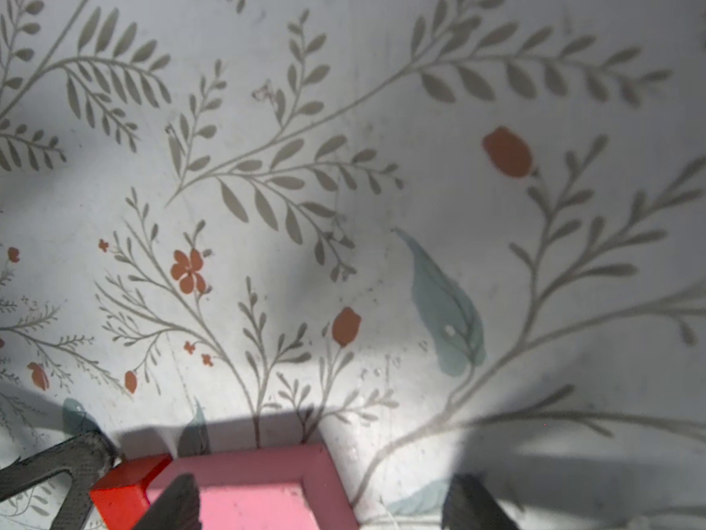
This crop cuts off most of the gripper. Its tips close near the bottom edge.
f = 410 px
Which way should I jog the tool to line it up with the pink block located at [274, 507], left or right?
left

As the gripper's camera sees it, which way, up or down, to aim at the pink block located at [274, 507]?
down

remaining fingertip advance to the pink block located at [274, 507]? I need it in m. Number only.
0.006

